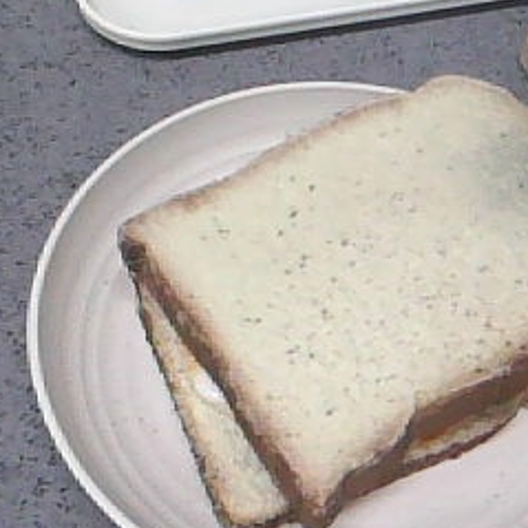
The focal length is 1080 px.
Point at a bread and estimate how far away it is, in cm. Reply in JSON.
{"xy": [376, 288], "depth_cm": 30.9}
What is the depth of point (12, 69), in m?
0.422
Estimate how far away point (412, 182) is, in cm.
34.1
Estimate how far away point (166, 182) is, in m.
0.379
